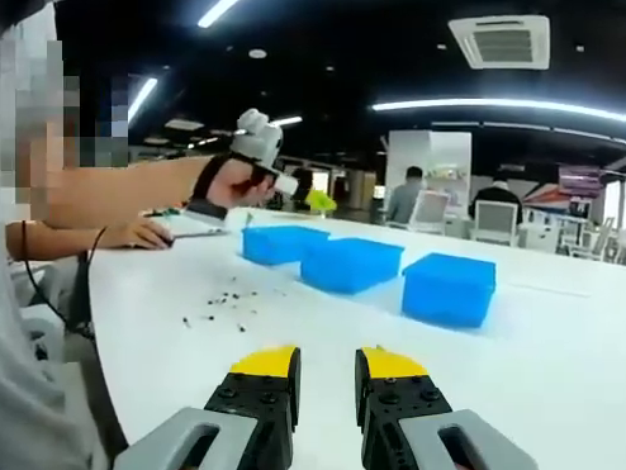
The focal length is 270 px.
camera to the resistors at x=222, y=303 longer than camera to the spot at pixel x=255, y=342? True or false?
True.
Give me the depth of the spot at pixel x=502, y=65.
179.0 centimeters or so.
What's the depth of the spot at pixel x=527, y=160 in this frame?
The spot at pixel x=527, y=160 sits about 355.8 centimeters away.
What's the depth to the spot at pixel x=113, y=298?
Roughly 26.3 centimeters.
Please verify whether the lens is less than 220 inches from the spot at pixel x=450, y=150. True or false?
True.
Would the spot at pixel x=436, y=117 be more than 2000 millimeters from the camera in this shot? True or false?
True.
